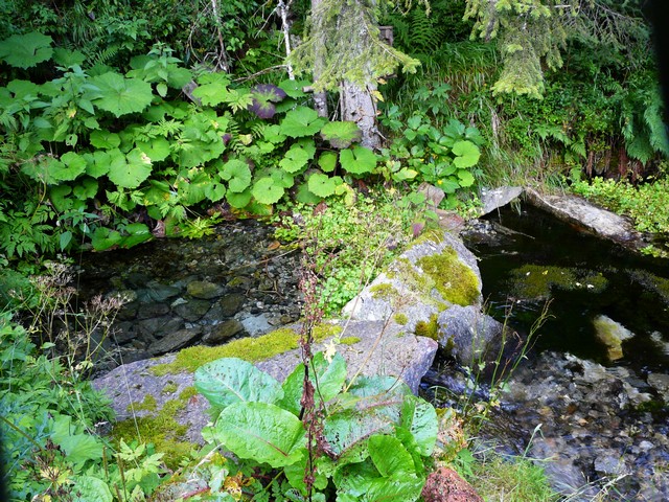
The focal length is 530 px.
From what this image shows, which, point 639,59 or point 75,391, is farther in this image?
point 639,59

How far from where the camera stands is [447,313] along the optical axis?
175 inches

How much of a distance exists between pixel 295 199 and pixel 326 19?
2567 mm

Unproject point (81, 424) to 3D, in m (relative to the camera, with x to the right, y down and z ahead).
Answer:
(-1.10, 0.75, 2.30)

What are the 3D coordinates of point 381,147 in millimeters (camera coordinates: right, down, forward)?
(612, -1355, 6977)

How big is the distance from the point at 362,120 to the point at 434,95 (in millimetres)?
1320

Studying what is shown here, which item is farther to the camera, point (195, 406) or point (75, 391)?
point (195, 406)

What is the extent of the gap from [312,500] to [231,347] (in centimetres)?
186

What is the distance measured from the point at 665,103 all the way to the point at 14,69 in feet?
24.4

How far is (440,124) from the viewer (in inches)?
294

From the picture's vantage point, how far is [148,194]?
20.5 ft

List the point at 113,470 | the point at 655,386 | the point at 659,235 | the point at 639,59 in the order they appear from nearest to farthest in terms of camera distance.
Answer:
the point at 113,470, the point at 655,386, the point at 659,235, the point at 639,59

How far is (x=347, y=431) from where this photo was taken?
2.23 m

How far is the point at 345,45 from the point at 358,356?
2669 millimetres

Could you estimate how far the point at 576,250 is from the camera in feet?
20.7

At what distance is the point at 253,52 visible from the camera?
25.3 ft

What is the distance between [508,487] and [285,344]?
5.48 feet

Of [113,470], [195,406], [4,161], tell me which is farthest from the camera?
[4,161]

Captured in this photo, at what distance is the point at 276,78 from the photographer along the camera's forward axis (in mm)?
7703

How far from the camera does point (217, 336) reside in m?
4.70

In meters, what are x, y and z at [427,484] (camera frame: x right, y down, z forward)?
(0.38, 0.97, 2.19)

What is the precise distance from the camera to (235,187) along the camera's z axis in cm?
627

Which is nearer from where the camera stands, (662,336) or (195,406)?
(195,406)
